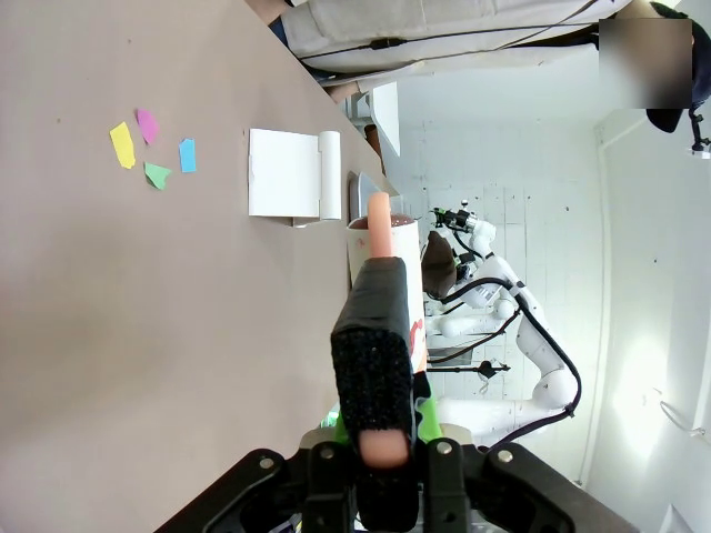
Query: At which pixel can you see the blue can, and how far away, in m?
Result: I can't spot any blue can.
Query: Between pixel (200, 17) and the table located at (134, 334), what's closest to the camera? Answer in a sentence.
Result: The table located at (134, 334) is the nearer one.
Query: Where in the image do you see any scraps, and how far from the camera (in m)?
Result: (147, 127), 0.28m
